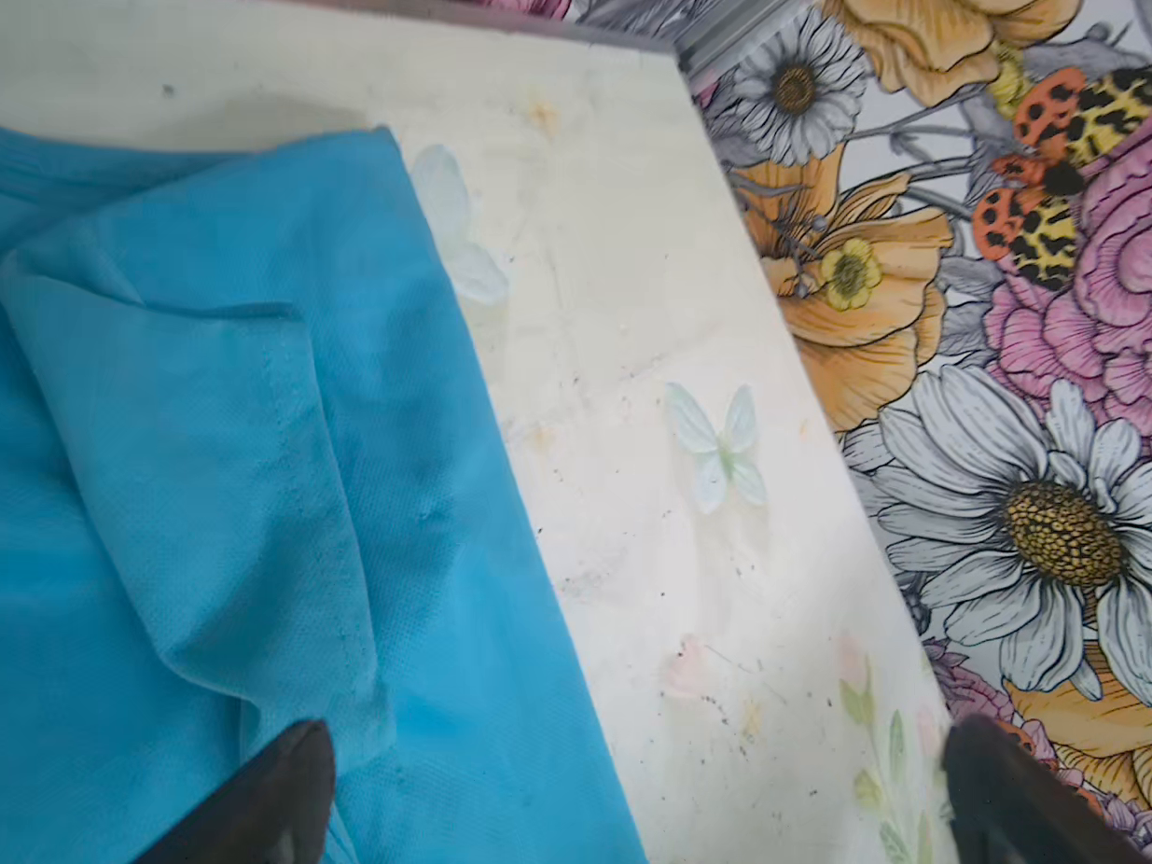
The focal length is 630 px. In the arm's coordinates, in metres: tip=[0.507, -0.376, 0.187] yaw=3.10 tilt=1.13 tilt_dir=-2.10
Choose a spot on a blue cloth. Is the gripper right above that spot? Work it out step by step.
Blue cloth: pixel (158, 442)
Where the gripper would land: (260, 751)
Error right in the image ≈ -0.052 m
Error up in the image ≈ 0.082 m
Image right, in the arm's axes = (cos(yaw), sin(yaw)) = (cos(3.10), sin(3.10)) = (-0.999, 0.042)
Image up, in the arm's axes = (-sin(yaw), cos(yaw)) = (-0.042, -0.999)
Move = error right × image right + error up × image up = -0.052 × (-0.999, 0.042) + 0.082 × (-0.042, -0.999) = (0.049, -0.084) m
Goal = tip + move = (0.507, -0.376) + (0.049, -0.084) = (0.556, -0.460) m
Distance to move = √(0.049² + (-0.084)²) = 0.097 m
Lined up (within 0.02 m)? 0.097 ≥ 0.02, so no
